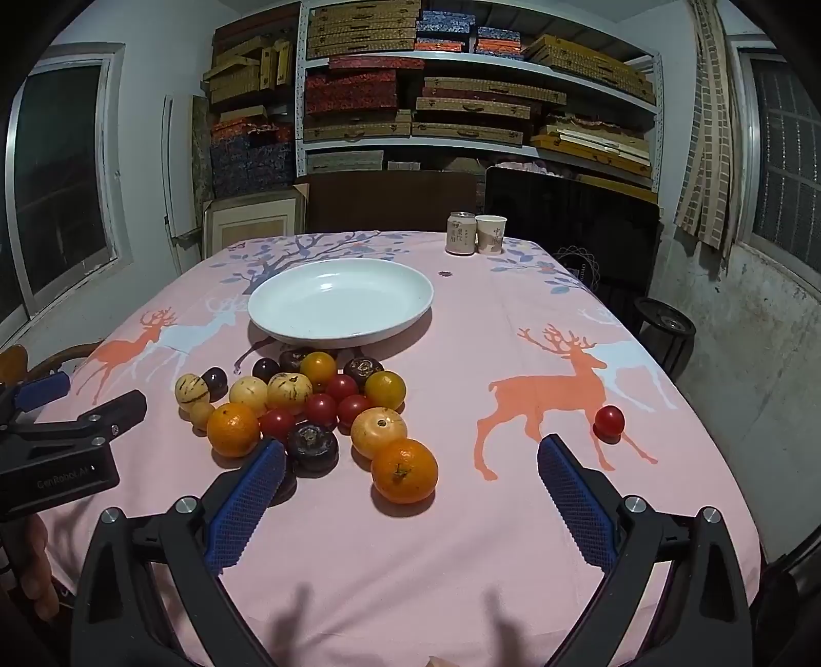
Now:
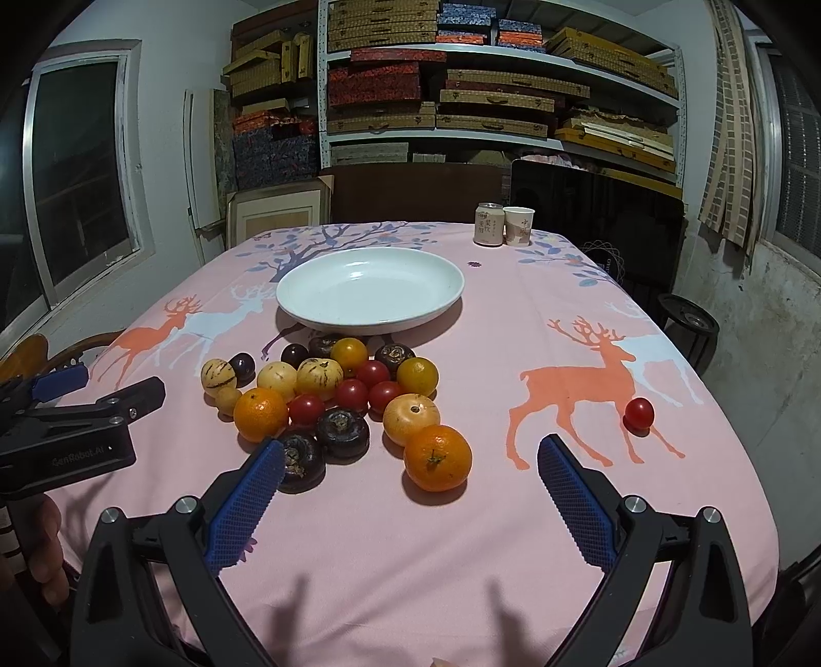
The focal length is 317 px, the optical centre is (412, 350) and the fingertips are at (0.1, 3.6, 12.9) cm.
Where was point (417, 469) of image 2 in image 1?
[385, 482]
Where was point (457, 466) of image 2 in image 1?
[423, 479]
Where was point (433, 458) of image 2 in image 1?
[398, 472]
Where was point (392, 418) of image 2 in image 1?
[360, 432]
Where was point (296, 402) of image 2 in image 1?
[267, 417]
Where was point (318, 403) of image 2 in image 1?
[288, 417]
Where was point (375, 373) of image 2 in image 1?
[343, 387]
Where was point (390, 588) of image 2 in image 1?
[365, 598]
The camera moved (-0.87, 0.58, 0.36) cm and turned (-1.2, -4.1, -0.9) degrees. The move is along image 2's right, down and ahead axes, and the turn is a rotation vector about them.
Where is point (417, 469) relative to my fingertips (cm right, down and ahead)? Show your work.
Same point in image 1: (385, 482)
Lens distortion: too large to triangulate
Depth ≈ 19.1 cm
Right of the camera ≈ 0.3 cm
Down from the camera ≈ 7.6 cm
Offset = (right, down, depth) - fingertips = (0.3, 7.6, 19.1) - (0.1, 3.6, 12.9) = (0.2, 4.0, 6.2) cm
Between the fingers? no
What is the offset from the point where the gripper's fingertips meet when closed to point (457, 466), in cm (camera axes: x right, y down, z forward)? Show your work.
Same point in image 1: (423, 479)
Lens distortion: too large to triangulate
Depth ≈ 18.9 cm
Right of the camera ≈ 2.8 cm
Down from the camera ≈ 7.4 cm
Offset = (right, down, depth) - fingertips = (2.8, 7.4, 18.9) - (0.1, 3.6, 12.9) = (2.7, 3.8, 6.0) cm
Between the fingers? no
